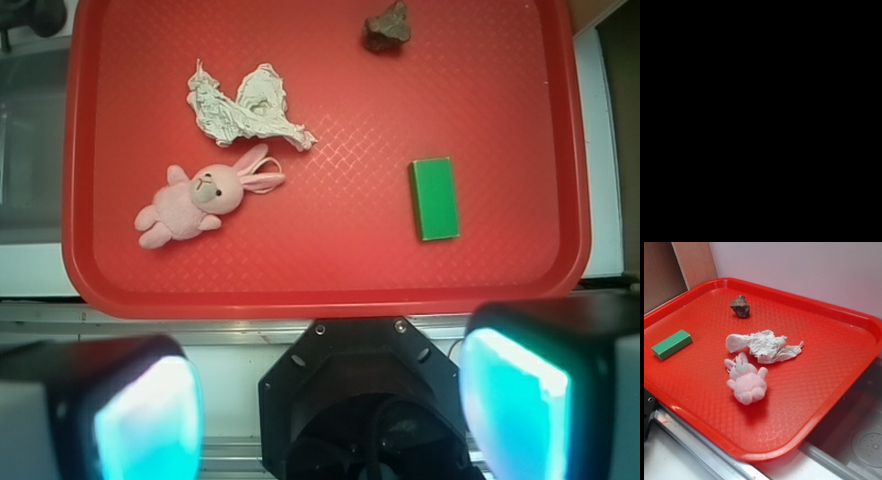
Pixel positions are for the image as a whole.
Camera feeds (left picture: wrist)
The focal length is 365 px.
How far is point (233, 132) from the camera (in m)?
0.260
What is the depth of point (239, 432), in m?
0.281
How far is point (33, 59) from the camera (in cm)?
29.3
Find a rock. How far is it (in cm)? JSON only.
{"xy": [389, 27], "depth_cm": 26.5}
